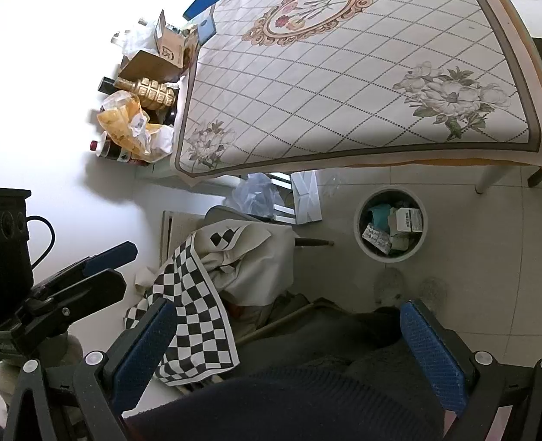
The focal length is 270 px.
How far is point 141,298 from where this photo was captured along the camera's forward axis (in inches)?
34.86

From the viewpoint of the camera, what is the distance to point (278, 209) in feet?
3.947

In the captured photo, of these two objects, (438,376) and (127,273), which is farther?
(127,273)

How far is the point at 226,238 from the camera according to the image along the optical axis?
872mm

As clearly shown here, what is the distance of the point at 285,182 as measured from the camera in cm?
131.1

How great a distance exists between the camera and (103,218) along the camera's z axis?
0.819 metres

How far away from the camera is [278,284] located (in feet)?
2.838

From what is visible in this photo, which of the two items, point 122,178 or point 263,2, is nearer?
point 263,2

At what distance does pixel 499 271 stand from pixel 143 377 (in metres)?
1.142

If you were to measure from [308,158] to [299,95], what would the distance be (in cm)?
12.9

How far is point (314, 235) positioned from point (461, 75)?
0.993 m

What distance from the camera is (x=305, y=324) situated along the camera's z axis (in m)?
0.957

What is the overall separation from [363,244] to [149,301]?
74.1 centimetres

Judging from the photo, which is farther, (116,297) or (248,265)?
(248,265)

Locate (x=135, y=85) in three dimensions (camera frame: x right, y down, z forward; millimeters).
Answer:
(-410, -403, 654)

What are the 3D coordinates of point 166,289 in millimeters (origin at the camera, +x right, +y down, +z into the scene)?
(-362, 234, 848)

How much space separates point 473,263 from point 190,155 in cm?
106.1

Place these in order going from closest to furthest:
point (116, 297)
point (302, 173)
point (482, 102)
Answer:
point (116, 297) → point (482, 102) → point (302, 173)

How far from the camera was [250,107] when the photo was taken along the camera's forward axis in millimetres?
563

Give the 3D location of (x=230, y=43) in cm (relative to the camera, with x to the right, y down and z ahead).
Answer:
(-12.5, -51.2, 65.0)

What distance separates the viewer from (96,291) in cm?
11.8

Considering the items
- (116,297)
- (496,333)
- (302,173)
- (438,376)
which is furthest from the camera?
(302,173)

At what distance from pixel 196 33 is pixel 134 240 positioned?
80.2cm
